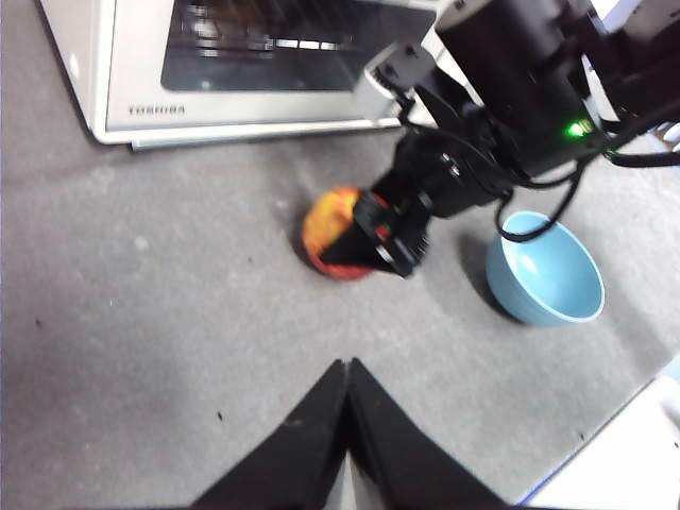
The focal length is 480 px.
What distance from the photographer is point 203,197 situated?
40.2cm

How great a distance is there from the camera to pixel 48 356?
290 mm

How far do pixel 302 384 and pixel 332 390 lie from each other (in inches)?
10.20

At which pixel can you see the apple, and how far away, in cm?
(330, 218), 37.1 cm

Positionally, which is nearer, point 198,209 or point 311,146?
point 198,209

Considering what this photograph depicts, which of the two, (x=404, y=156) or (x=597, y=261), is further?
(x=597, y=261)

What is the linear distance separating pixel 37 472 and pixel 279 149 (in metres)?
0.322

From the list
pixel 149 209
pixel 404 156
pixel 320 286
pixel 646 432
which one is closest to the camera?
pixel 404 156

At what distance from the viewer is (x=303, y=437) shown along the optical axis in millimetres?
84

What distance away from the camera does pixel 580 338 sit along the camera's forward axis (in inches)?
20.29

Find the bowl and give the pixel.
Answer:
(547, 271)

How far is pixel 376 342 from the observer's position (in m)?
0.399

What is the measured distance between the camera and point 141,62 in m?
0.315

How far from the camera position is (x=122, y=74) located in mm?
316

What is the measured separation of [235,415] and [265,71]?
0.255m

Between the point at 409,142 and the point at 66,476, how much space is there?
0.292 meters

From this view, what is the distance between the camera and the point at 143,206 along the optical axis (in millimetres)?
373

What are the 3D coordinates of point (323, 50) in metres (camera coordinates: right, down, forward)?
(-0.020, -0.164, 0.387)

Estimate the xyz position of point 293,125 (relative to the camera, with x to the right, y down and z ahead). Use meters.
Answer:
(-0.050, -0.121, 0.449)
